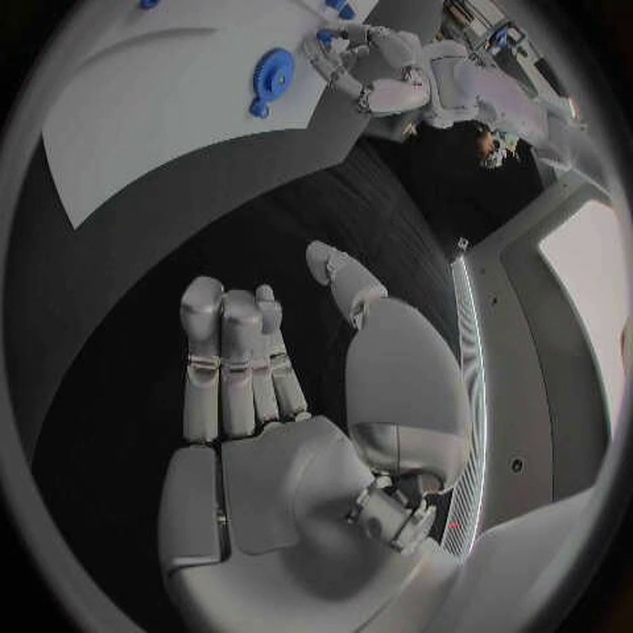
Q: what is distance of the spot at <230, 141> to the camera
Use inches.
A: Approximately 7.0 inches.
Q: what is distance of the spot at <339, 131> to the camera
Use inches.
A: Approximately 15.9 inches.
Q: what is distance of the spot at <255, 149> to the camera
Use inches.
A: Approximately 9.1 inches.
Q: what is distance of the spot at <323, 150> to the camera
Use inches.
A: Approximately 17.1 inches.
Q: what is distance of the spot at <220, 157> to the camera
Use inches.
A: Approximately 7.4 inches.
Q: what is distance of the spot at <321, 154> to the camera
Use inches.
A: Approximately 17.4 inches.
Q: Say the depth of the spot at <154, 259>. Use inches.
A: That's 7.8 inches.
